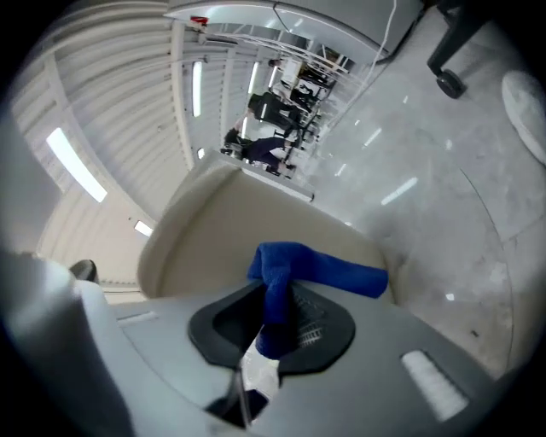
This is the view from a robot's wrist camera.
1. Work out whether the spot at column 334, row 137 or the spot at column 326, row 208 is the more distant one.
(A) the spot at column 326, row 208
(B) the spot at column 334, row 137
B
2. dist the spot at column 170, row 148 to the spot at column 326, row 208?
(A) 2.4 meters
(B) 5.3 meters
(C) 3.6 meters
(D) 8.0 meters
C
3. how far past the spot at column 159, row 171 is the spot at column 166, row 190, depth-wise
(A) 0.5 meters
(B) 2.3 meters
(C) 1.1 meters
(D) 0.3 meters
A
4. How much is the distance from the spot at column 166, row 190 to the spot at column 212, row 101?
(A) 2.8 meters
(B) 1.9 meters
A
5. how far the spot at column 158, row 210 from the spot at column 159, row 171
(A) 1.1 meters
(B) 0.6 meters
A
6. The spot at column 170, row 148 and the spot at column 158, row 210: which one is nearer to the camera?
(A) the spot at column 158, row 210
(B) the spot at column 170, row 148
B
